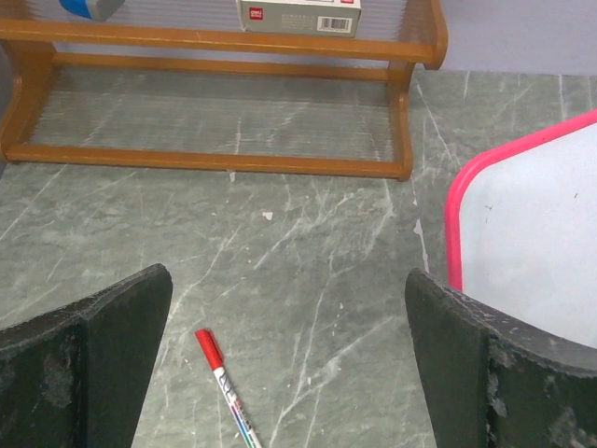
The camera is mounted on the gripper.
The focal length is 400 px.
Point (x=230, y=421) is at a depth of 364 mm.
Point (x=593, y=192) is at a depth of 224 mm.
Point (x=587, y=280) is at a depth of 239 mm.
Point (x=16, y=149) is at a depth of 481 mm.
Point (x=87, y=141) is at a depth of 517 mm.
Point (x=387, y=260) is at a depth of 453 mm.
